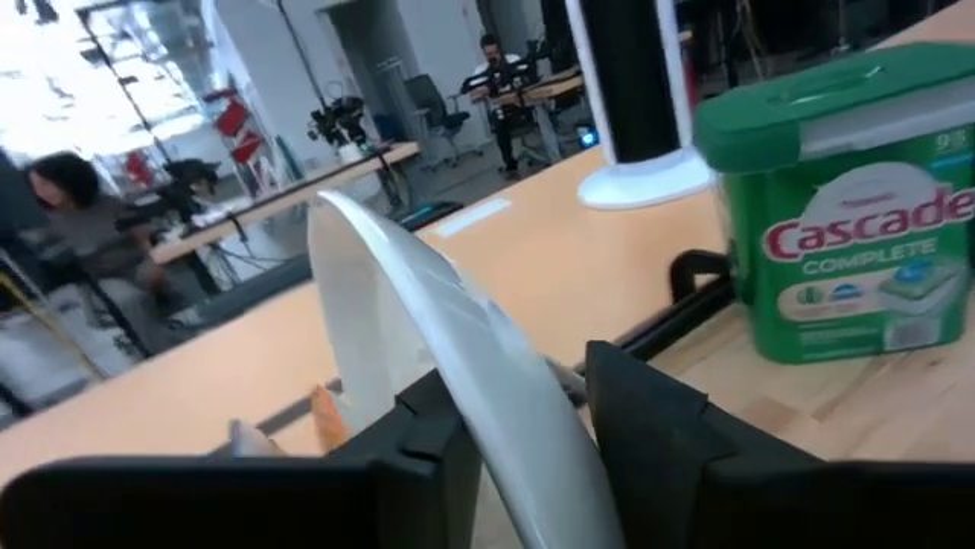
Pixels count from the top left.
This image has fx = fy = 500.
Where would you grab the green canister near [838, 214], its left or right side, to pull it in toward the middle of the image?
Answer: left
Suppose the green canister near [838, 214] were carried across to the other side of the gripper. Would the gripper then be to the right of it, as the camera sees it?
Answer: yes
